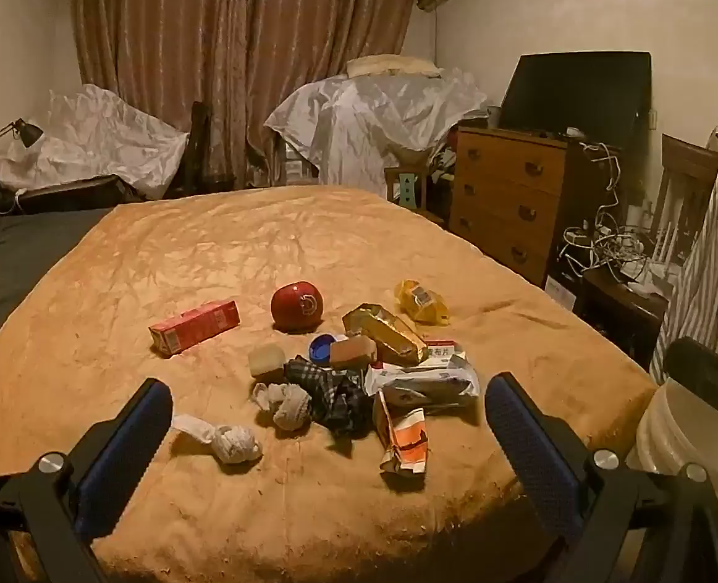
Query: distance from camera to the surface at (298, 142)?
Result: ~218 cm.
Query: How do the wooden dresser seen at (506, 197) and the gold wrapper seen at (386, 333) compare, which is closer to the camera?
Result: The gold wrapper.
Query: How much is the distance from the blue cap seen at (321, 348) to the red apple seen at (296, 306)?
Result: ~8 cm.
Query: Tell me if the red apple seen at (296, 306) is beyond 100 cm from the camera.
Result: No.
